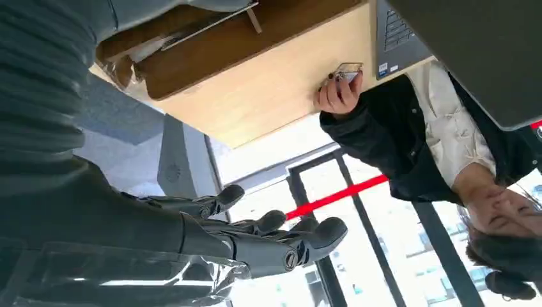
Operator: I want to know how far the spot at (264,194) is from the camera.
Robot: approximately 151.2 inches
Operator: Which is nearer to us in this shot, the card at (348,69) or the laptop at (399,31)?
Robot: the laptop
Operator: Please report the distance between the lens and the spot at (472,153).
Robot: approximately 29.6 inches
